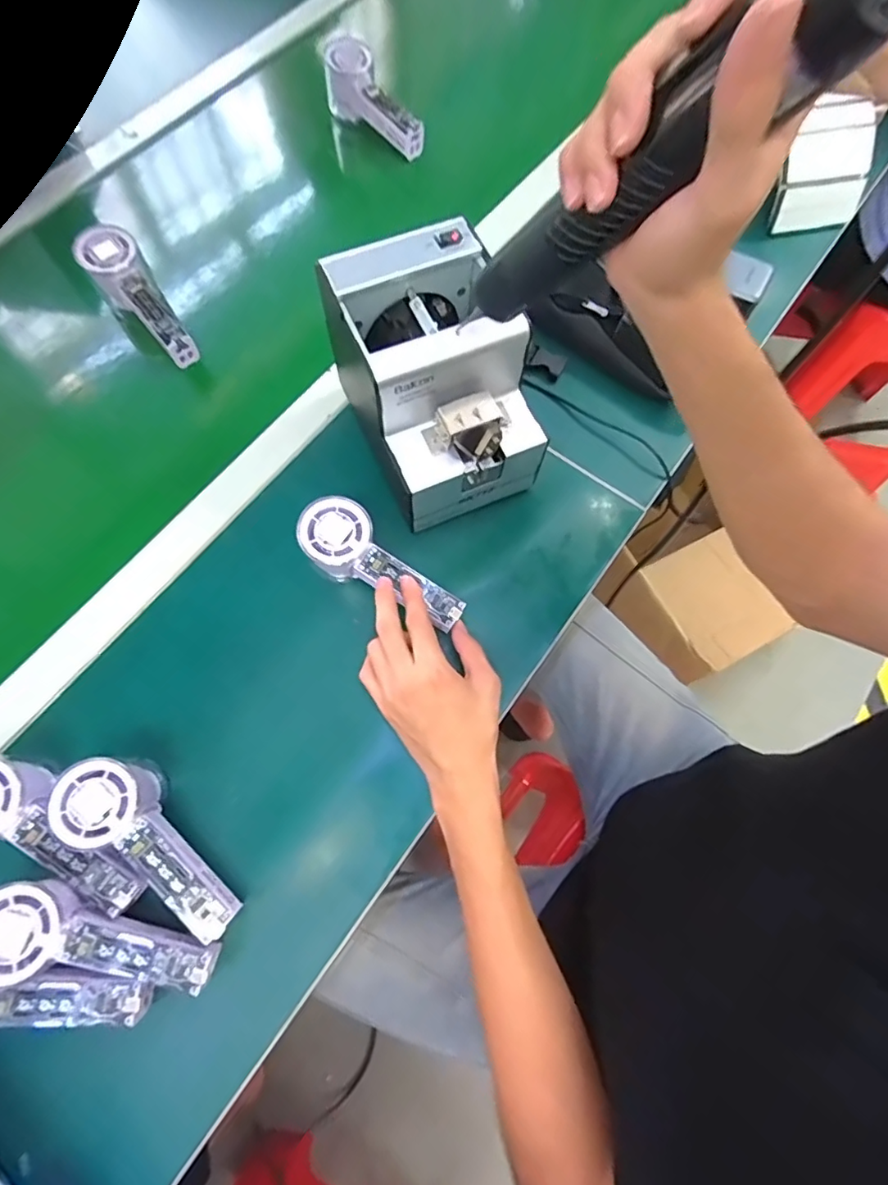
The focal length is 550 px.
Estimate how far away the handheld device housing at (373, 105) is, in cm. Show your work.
Edges: (325, 40), (410, 162)
Real size: about 18.1 cm
Size in pixels = sqrt((410 - 325)^2 + (162 - 40)^2) = 149 px
Depth = focal length * real size / size in pixels = 550 * 18.1 / 149 = 66.8 cm
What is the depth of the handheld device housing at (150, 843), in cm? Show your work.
Edges: (59, 775), (242, 906)
Real size: about 16.0 cm
Size in pixels = sqrt((242 - 59)^2 + (906 - 775)^2) = 225 px
Depth = focal length * real size / size in pixels = 550 * 16.0 / 225 = 39.1 cm
